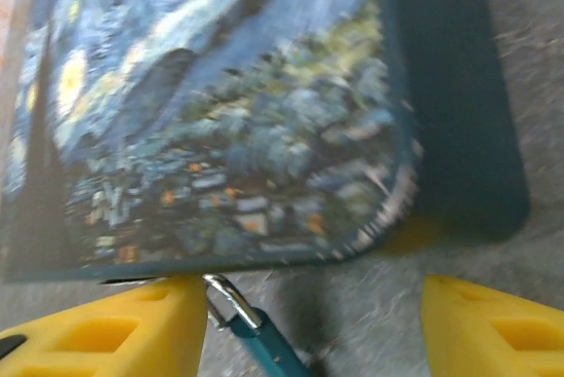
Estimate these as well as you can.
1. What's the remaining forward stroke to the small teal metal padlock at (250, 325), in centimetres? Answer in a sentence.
In the pointing direction, the distance still to close between the jaws and the small teal metal padlock at (250, 325) is 1.6 centimetres.
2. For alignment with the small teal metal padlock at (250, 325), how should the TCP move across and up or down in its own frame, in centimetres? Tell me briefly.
Shift 1.9 centimetres left and 3.0 centimetres down.
